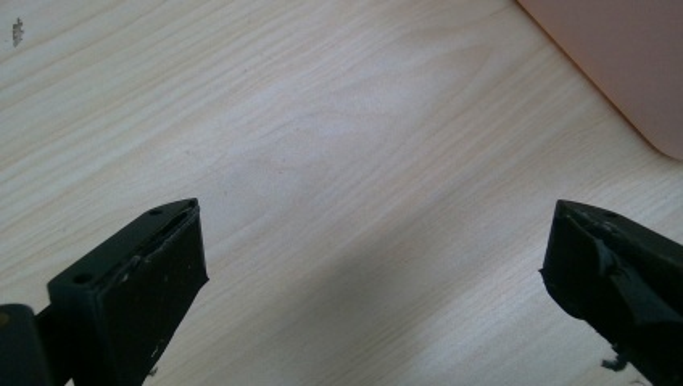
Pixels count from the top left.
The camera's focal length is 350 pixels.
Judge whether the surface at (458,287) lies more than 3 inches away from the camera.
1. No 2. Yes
2
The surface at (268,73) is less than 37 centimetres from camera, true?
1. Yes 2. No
1
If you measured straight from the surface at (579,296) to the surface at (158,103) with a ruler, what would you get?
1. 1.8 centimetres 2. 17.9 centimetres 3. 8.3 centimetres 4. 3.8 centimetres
2
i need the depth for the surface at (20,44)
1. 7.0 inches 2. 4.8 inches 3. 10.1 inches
1
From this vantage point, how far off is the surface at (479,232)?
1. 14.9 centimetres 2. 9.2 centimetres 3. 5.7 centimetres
1
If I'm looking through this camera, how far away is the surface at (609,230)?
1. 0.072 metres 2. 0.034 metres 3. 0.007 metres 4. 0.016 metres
1
